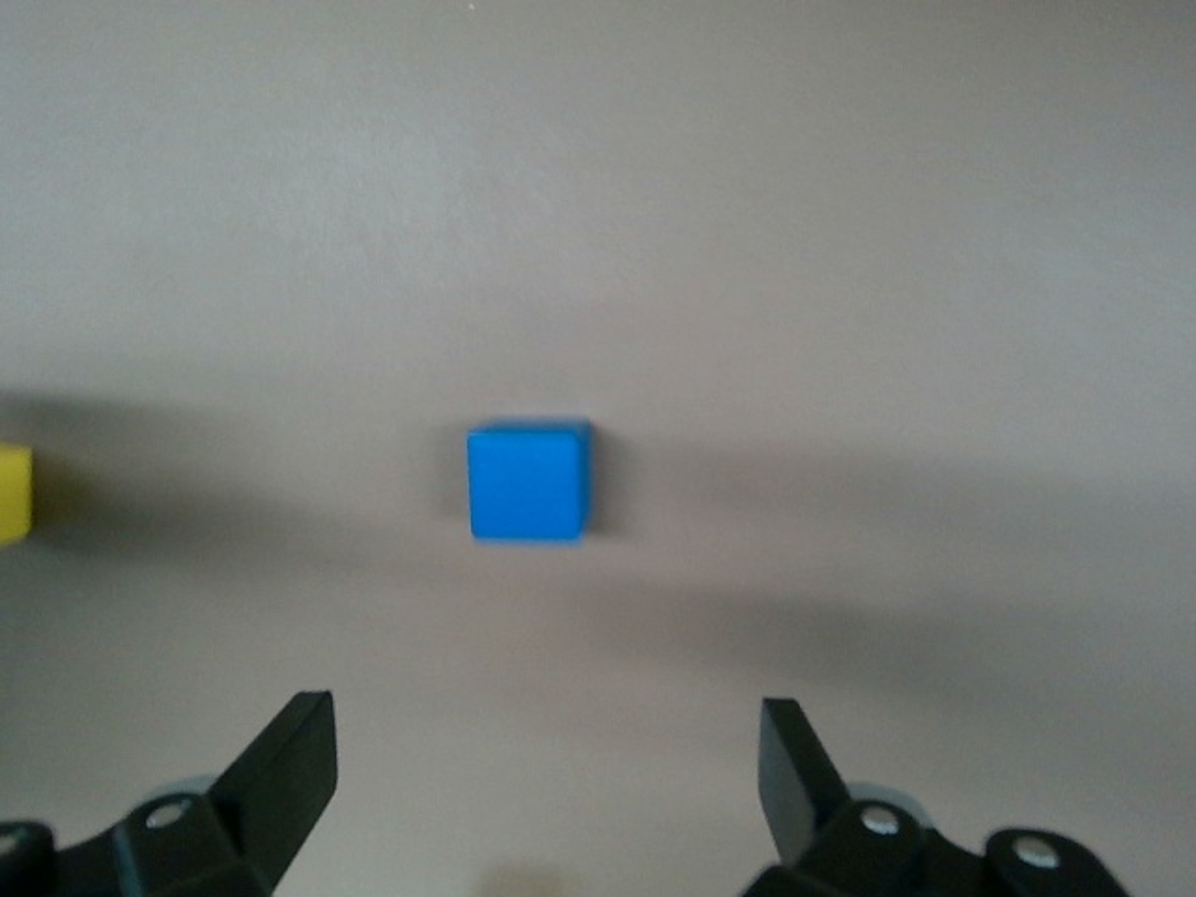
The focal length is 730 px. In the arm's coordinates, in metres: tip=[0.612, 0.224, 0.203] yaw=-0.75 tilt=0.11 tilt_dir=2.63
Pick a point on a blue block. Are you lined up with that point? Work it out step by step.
Blue block: pixel (529, 466)
Where the gripper would land: (621, 512)
Gap right in the picture ≈ -0.037 m
Gap up in the picture ≈ 0.031 m
Picture right, in the arm's axes = (cos(yaw), sin(yaw)) = (cos(-0.75), sin(-0.75)) = (0.732, -0.682)
Picture up, in the arm's axes = (-sin(yaw), cos(yaw)) = (0.682, 0.732)
Move = gap right × picture right + gap up × picture up = -0.037 × (0.732, -0.682) + 0.031 × (0.682, 0.732) = (-0.006, 0.048) m
New position = tip + move = (0.612, 0.224) + (-0.006, 0.048) = (0.606, 0.272) m
Distance to move = √((-0.006)² + 0.048²) = 0.048 m
Lined up (within 0.02 m)? 0.048 ≥ 0.02, so no
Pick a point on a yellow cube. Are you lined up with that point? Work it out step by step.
Yellow cube: pixel (14, 456)
Where the gripper would land: (621, 512)
Gap right in the picture ≈ -0.322 m
Gap up in the picture ≈ 0.031 m
Picture right, in the arm's axes = (cos(yaw), sin(yaw)) = (cos(-0.75), sin(-0.75)) = (0.732, -0.682)
Picture up, in the arm's axes = (-sin(yaw), cos(yaw)) = (0.682, 0.732)
Move = gap right × picture right + gap up × picture up = -0.322 × (0.732, -0.682) + 0.031 × (0.682, 0.732) = (-0.215, 0.242) m
New position = tip + move = (0.612, 0.224) + (-0.215, 0.242) = (0.397, 0.466) m
Distance to move = √((-0.215)² + 0.242²) = 0.324 m
Lined up (within 0.02 m)? 0.324 ≥ 0.02, so no
